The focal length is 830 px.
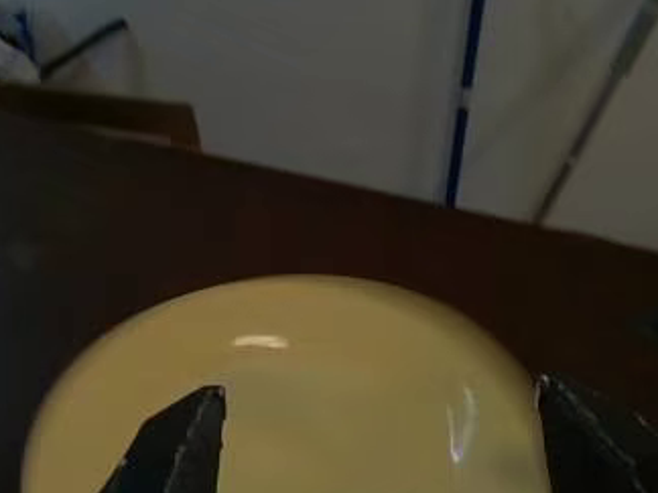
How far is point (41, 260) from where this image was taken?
1.546 feet

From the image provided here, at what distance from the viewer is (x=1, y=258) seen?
0.47m

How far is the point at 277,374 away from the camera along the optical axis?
374 mm

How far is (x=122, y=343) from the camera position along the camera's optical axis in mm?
372

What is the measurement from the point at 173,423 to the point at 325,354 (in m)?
0.29

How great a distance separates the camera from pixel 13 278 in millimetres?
455

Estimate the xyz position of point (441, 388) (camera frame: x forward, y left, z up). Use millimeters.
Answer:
(361, -49, -63)

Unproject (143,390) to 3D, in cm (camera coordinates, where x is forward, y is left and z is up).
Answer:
(35.6, 8.1, -6.3)

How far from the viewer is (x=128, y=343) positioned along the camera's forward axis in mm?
372

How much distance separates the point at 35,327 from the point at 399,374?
0.19 metres

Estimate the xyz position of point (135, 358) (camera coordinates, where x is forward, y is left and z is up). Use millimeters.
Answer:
(368, 87, -50)

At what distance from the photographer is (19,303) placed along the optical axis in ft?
1.43

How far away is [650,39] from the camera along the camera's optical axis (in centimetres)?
116.4

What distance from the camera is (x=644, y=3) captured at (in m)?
1.15
